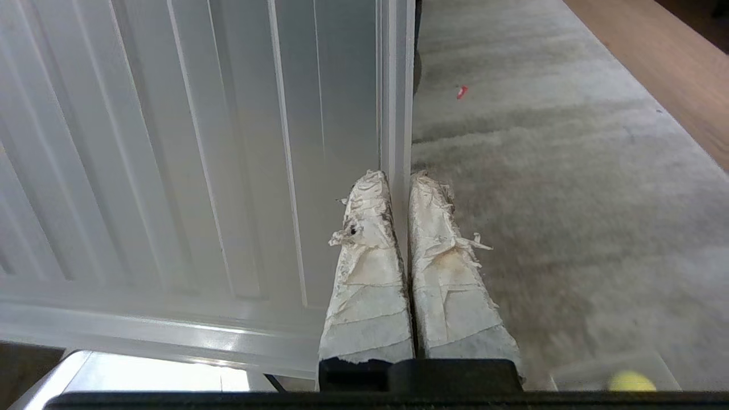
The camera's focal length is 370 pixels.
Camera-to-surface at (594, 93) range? 106.7cm
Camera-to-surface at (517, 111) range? 105.1cm
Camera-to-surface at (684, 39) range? 117.5cm
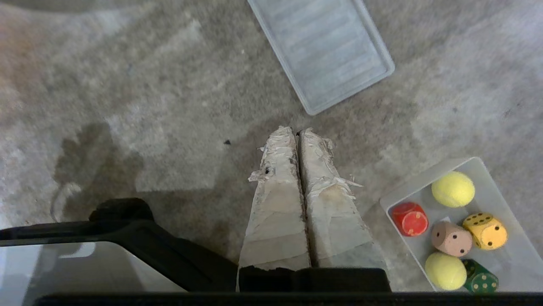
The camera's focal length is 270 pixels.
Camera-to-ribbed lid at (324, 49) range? 51.8cm
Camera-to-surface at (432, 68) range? 50.6cm
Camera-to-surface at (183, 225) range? 56.9cm
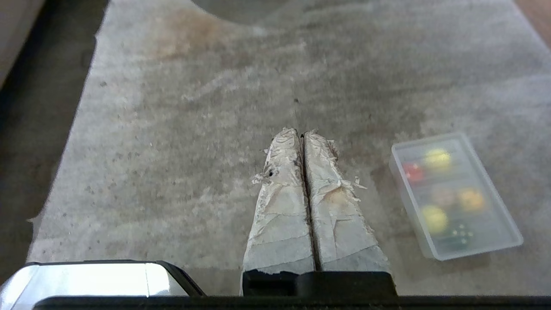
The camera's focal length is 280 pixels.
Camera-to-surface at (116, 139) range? 84.1cm
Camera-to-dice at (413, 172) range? 65.1cm
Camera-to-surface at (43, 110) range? 92.0cm
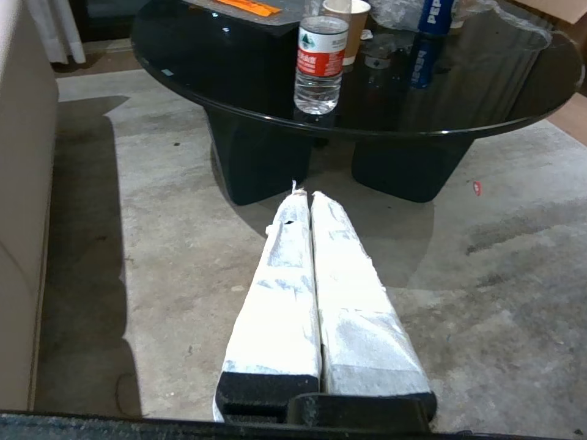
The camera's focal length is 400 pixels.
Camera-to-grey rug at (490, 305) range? 88.7cm
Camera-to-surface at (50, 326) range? 76.4cm
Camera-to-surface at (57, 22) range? 144.2cm
